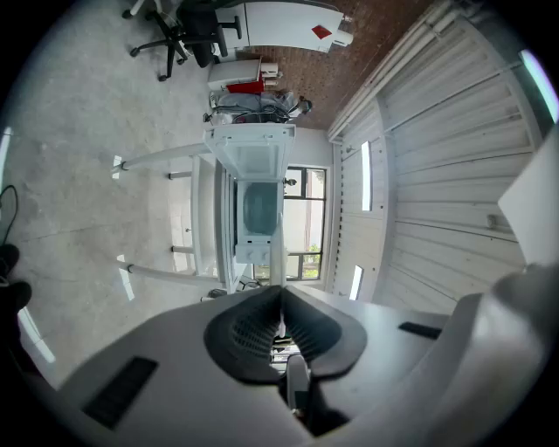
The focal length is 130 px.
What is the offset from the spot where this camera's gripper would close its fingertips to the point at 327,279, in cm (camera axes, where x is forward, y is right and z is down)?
(337.4, 132.4, 162.6)

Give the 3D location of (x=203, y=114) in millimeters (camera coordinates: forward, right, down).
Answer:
(1322, -1024, -1428)

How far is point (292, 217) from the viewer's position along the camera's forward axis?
354.1 centimetres

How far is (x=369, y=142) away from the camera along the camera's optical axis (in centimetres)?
163.2

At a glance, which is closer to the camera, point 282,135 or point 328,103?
point 282,135

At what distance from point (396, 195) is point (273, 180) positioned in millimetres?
1947

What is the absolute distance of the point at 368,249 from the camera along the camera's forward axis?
2202mm

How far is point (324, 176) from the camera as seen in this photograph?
3.432m

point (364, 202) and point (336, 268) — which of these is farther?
point (336, 268)

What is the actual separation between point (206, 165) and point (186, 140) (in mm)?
935

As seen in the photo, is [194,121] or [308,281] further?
[308,281]

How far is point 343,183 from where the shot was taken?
3097mm

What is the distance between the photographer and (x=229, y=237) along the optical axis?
0.559 meters

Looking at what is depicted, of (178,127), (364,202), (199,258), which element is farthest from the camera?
(364,202)

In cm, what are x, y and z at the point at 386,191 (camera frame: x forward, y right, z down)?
(154.3, 149.2, -42.2)

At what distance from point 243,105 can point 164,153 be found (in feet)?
5.306

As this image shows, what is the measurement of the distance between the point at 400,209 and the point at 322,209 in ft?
6.990

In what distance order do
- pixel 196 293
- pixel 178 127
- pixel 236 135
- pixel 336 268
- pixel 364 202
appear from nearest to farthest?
pixel 236 135 → pixel 178 127 → pixel 196 293 → pixel 364 202 → pixel 336 268

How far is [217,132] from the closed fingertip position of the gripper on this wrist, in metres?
0.341

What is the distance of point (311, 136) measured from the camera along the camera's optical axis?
3122 millimetres

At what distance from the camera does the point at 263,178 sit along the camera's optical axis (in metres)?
0.567

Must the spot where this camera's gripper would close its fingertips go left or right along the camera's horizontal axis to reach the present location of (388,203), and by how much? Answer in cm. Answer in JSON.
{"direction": "right", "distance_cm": 149.3}

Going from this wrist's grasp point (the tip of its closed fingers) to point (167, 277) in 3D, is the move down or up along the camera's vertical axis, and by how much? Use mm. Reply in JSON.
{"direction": "down", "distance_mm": 233}

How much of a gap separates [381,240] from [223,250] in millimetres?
2049

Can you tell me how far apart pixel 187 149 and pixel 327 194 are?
3381 mm

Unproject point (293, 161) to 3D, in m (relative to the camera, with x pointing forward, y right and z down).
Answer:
(3.196, 0.340, -1.555)

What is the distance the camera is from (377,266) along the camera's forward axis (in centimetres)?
166.4
